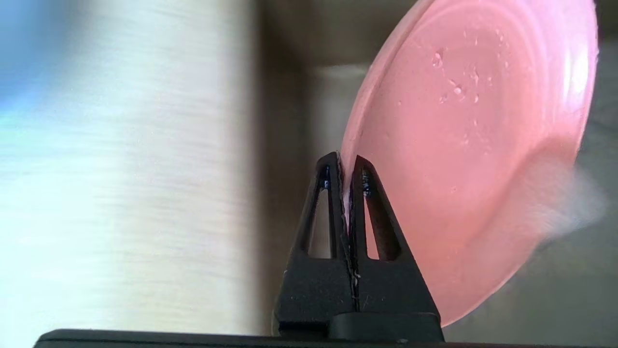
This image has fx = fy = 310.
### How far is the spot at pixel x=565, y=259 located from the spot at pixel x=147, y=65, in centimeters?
My estimate is 47.0 cm.

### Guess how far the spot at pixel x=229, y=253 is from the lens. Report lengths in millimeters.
That's 195 mm.

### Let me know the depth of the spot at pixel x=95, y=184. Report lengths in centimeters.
The spot at pixel x=95, y=184 sits about 20.2 cm away.

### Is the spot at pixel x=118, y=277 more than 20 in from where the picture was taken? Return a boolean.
false

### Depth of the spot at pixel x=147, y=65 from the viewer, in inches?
Around 7.7 in.

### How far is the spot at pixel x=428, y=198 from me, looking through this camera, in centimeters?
17.9 cm or so.

